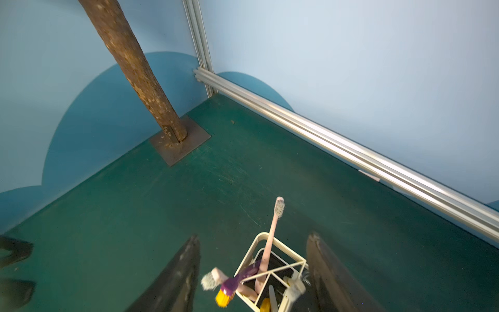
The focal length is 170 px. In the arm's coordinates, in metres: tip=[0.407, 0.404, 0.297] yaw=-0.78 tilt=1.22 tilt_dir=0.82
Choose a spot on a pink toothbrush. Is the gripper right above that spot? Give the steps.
Pink toothbrush: at (269, 242)
Where the gripper would land: (257, 289)
Gap right in the picture: about 0.019 m
Gap up in the picture: about 0.052 m
Picture right, in the arm's axes = (cos(yaw), sin(yaw)) = (cos(-0.78), sin(-0.78)) = (0.711, -0.703)
Picture up, in the arm's axes = (-sin(yaw), cos(yaw)) = (0.703, 0.711)
Move = gap right * picture right + gap up * picture up = 0.019 * (0.711, -0.703) + 0.052 * (0.703, 0.711) = (0.050, 0.024) m
Target = tip + move = (0.407, 0.404) + (0.050, 0.024) = (0.457, 0.428) m
Distance to move = sqrt(0.050^2 + 0.024^2) = 0.055 m
Lined up (within 0.02 m)? 0.055 >= 0.02, so no
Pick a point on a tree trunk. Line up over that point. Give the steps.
Tree trunk: at (135, 70)
Where the gripper would land: (257, 289)
Gap right in the picture: about -0.240 m
Gap up in the picture: about 0.315 m
Picture right, in the arm's axes = (cos(yaw), sin(yaw)) = (cos(-0.78), sin(-0.78)) = (0.711, -0.703)
Picture up, in the arm's axes = (-sin(yaw), cos(yaw)) = (0.703, 0.711)
Move = gap right * picture right + gap up * picture up = -0.240 * (0.711, -0.703) + 0.315 * (0.703, 0.711) = (0.051, 0.393) m
Target = tip + move = (0.407, 0.404) + (0.051, 0.393) = (0.458, 0.797) m
Distance to move = sqrt(0.051^2 + 0.393^2) = 0.396 m
Already lined up (within 0.02 m)? 0.396 >= 0.02, so no
